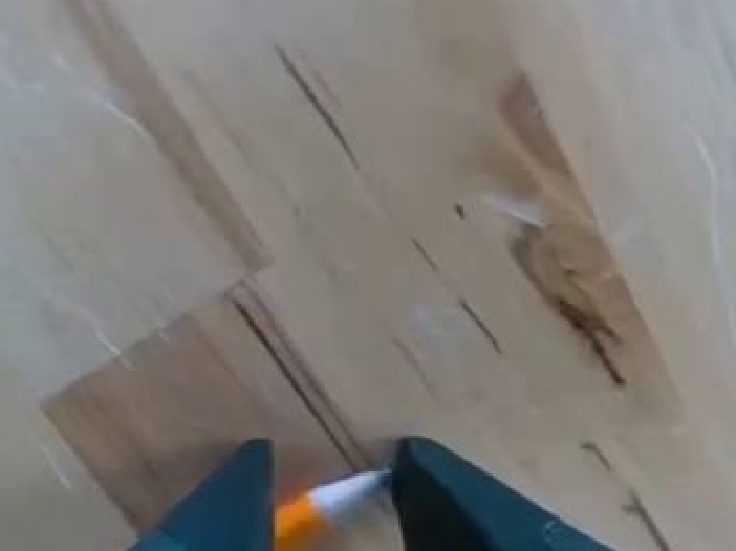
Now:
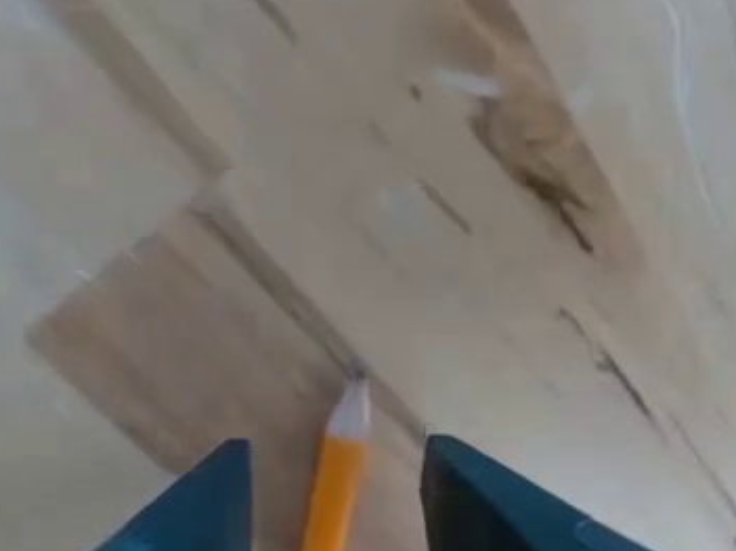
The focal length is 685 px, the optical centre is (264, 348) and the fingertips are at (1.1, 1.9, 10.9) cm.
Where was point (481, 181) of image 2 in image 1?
[515, 301]
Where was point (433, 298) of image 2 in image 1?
[454, 420]
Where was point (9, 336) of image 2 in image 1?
[21, 406]
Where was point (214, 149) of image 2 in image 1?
[260, 245]
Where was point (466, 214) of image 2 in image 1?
[498, 332]
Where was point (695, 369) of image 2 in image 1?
[726, 522]
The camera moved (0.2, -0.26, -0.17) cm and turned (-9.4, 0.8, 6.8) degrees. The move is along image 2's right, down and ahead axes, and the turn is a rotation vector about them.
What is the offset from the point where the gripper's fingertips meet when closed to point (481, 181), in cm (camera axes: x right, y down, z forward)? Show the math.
Match in image 1: (515, 301)
Lens distortion: small, but the point shifts too little to triangulate reliably
Estimated depth ~ 10.1 cm
Right of the camera = (x - centre x) * depth / focal length = (481 - 264) * 10.1 / 685 = 3.2 cm
Down from the camera = (y - centre y) * depth / focal length = (181 - 348) * 10.1 / 685 = -2.5 cm
Offset = (right, down, depth) - fingertips = (3.2, -2.5, 10.1) - (1.1, 1.9, 10.9) = (2.1, -4.4, -0.8) cm
Is that point where the fingertips would close? no
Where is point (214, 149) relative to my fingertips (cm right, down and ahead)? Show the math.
Match in image 1: (260, 245)
Lens distortion: small
Corrected for the turn = (260, 245) rotated by (9.4, -0.8, -6.8) degrees = (231, 128)
Shift in y = 128 - 149 = -21 px
Pixels from centre = 128 - 348 = -220 px
Depth = (focal length * move down - pixels from centre * move ahead) / shift = (685 * (-0.26) - (-220) * (-0.17)) / (-21) = (-178.1 - 37.4) / (-21) = -215.5 / (-21) = 10.3 cm
Right of the camera = (x - centre x) * depth / focal length = (214 - 264) * 10.3 / 685 = -0.8 cm
Down from the camera = (y - centre y) * depth / focal length = (149 - 348) * 10.3 / 685 = -3.0 cm
Offset = (right, down, depth) - fingertips = (-0.8, -3.0, 10.3) - (1.1, 1.9, 10.9) = (-1.9, -4.9, -0.6) cm
Is that point where the fingertips would close? no
